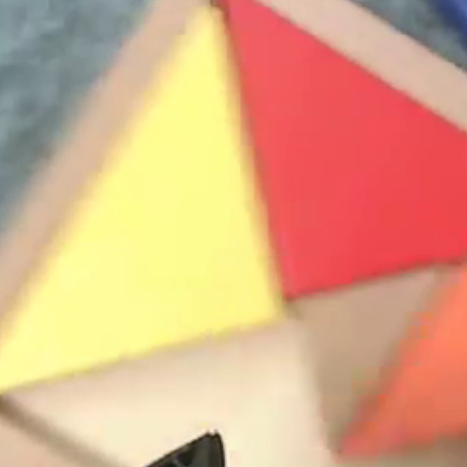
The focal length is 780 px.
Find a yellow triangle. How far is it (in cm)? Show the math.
Pixel: (139, 236)
Opposite edges: (82, 196), (278, 317)
Size in pixels = sqrt((278 - 82)^2 + (317 - 196)^2) = 230 px
Actual size ≈ 4.9 cm
Distance from the camera = focal length * actual size / size in pixels = 780 * 4.9 / 230 = 16.6 cm
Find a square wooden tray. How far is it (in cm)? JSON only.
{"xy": [73, 187], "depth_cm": 16.7}
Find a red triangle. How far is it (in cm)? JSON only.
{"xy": [381, 151], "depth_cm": 16.1}
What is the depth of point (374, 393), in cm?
16.4
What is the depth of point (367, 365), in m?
0.163
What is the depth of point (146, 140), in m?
0.165
